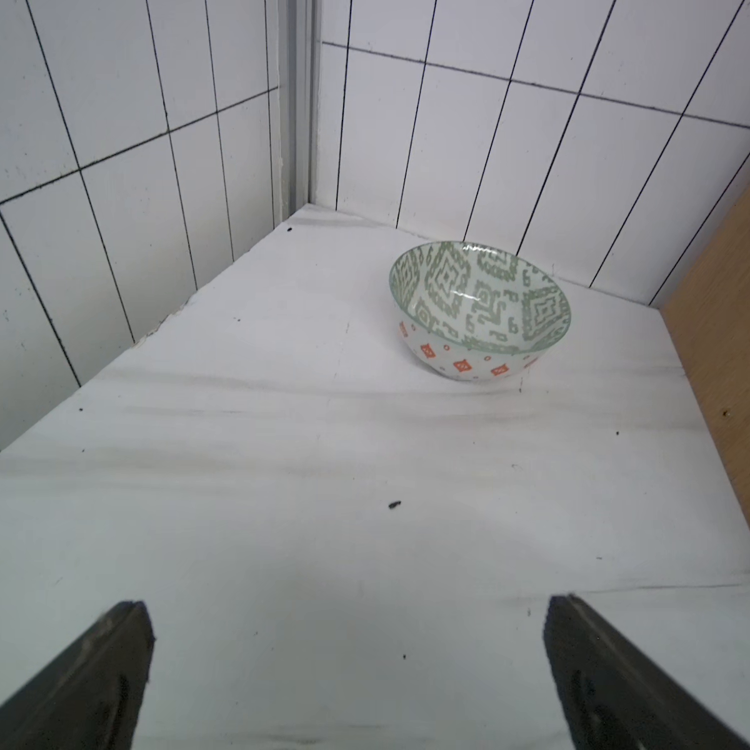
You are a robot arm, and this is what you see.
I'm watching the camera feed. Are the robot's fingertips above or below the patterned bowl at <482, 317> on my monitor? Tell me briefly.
The robot's fingertips appear below the patterned bowl at <482, 317> in the picture.
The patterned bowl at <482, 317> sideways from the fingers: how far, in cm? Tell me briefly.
Roughly 11.0 cm to the right.
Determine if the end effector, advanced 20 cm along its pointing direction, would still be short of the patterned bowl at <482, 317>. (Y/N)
Y
